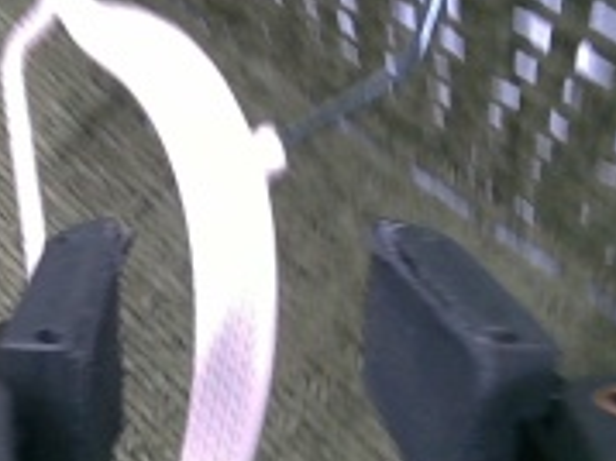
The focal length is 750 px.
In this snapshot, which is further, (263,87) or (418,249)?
(263,87)

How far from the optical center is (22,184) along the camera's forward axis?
0.743ft

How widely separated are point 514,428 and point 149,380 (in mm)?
141

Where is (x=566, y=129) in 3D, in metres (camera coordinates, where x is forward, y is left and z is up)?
(0.165, -0.052, 0.021)

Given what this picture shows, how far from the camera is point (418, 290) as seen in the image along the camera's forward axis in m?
0.09

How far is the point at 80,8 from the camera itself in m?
0.18

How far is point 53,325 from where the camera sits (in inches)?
2.93

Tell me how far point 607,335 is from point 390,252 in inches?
4.84

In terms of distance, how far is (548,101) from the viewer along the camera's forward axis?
16.1 centimetres

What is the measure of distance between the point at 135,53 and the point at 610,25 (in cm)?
8.9

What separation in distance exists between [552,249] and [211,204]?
112 mm

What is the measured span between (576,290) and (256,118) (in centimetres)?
10.0

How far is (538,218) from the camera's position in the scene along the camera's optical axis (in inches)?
8.02

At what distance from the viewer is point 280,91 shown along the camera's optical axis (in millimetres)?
231

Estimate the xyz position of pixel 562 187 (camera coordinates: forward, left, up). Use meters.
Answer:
(0.185, -0.057, 0.010)

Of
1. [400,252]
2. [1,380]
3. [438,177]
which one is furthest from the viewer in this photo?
[438,177]

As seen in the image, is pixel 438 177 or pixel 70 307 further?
pixel 438 177

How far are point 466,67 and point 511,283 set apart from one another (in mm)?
65

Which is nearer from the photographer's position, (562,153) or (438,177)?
(562,153)

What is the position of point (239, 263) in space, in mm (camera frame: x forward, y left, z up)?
(121, 11, -5)

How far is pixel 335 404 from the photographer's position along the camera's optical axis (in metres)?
0.20

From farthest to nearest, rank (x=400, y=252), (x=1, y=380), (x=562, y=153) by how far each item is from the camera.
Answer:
(x=562, y=153)
(x=400, y=252)
(x=1, y=380)

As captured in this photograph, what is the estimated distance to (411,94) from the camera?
196 mm
